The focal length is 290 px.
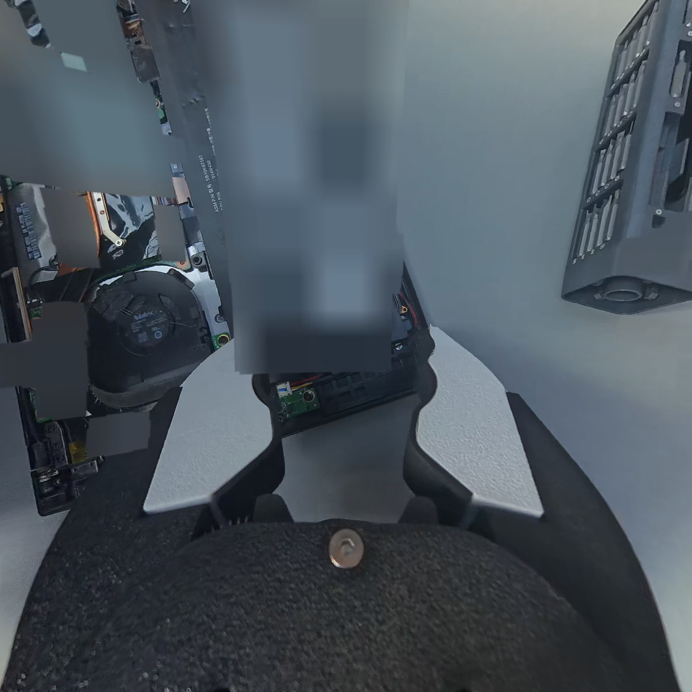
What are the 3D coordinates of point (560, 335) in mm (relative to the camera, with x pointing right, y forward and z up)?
(120, 163, 6)

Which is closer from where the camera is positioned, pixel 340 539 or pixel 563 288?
pixel 340 539

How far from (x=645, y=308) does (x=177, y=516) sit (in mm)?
216

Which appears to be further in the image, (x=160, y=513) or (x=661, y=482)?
(x=661, y=482)

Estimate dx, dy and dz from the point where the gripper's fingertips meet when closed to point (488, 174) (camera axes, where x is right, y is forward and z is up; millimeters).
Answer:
(86, 30, 95)

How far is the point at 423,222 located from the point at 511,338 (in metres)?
0.084

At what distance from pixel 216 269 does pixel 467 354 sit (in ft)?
0.442

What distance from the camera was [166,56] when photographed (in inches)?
6.98

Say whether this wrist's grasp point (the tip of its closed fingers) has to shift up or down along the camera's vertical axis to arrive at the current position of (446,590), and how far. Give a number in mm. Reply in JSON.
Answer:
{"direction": "down", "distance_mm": 46}

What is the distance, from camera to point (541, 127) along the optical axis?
0.177m

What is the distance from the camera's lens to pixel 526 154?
0.576ft

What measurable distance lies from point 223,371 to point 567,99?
0.830ft

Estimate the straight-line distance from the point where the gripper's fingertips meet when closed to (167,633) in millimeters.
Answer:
117

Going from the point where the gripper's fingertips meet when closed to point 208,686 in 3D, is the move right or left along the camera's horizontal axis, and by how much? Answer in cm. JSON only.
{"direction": "left", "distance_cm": 1.7}

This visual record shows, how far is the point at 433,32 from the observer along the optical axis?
0.612 ft

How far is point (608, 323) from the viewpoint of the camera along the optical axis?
163mm

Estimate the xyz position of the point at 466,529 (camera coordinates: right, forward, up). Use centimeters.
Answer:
(2.7, 6.5, -4.1)

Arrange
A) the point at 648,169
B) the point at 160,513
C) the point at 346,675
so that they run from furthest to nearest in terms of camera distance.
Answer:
the point at 648,169
the point at 160,513
the point at 346,675

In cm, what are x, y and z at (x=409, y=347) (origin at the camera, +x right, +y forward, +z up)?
(3.4, 15.5, -0.1)

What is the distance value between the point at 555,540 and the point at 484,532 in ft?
0.040

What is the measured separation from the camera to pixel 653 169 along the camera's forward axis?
132mm

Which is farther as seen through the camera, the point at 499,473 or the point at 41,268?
the point at 41,268

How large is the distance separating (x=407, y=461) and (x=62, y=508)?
6.94 inches

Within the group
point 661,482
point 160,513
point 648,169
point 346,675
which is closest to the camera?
point 346,675

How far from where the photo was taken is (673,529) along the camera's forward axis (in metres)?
0.149

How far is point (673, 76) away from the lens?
13.8cm

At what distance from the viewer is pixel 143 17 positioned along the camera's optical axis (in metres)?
0.181
